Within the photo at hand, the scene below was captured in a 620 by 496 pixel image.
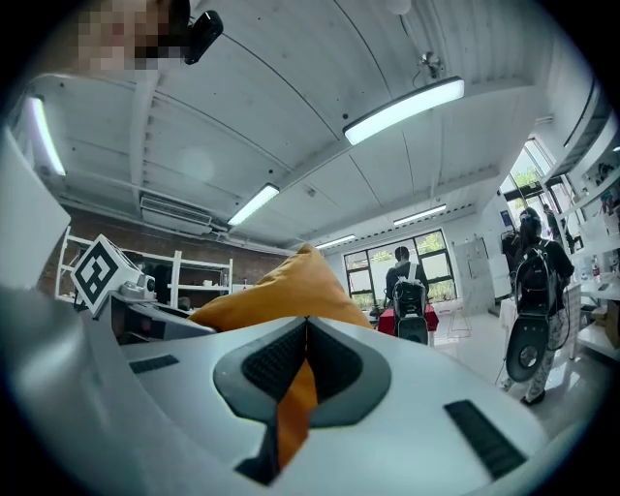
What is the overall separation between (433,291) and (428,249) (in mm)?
1326

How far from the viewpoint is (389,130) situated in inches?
52.30

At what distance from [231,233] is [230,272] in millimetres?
1217

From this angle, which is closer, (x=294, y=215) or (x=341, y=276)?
(x=294, y=215)

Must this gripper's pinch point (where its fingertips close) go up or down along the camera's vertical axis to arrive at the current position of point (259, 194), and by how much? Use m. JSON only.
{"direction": "up", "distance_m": 0.731}

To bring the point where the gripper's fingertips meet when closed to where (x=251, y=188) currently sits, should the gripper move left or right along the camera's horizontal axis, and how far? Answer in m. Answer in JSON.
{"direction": "left", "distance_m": 0.934}

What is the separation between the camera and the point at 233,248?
3530 mm

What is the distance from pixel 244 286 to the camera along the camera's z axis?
293.9 cm

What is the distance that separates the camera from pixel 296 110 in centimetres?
113.9

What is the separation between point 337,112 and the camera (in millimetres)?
1172

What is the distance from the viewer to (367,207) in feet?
9.901

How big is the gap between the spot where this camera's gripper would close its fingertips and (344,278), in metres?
5.448

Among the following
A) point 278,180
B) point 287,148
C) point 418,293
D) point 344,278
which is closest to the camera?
point 418,293

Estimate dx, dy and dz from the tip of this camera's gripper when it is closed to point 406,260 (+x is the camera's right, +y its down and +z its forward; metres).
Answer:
(1.226, 0.117, 1.533)

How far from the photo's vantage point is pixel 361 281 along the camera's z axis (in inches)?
204.58

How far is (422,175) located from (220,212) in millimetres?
3691

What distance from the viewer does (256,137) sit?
4.498ft

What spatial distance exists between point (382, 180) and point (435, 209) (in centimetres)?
145.2

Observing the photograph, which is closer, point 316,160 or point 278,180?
point 316,160

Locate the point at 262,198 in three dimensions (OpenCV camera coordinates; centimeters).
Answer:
(-63.4, -65.0, 184.9)

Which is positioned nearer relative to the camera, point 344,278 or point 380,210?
point 380,210

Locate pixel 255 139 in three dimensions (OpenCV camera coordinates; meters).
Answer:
(-0.622, -1.227, 1.404)

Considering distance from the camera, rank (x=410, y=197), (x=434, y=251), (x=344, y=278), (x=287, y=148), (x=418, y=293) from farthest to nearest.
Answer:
(x=344, y=278), (x=434, y=251), (x=410, y=197), (x=287, y=148), (x=418, y=293)

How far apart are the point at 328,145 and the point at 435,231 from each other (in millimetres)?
4470

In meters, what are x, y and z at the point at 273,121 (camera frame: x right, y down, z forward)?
(-0.372, -1.303, 1.224)

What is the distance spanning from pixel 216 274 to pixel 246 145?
2.747 metres

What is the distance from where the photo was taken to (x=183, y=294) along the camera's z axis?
2.331 meters
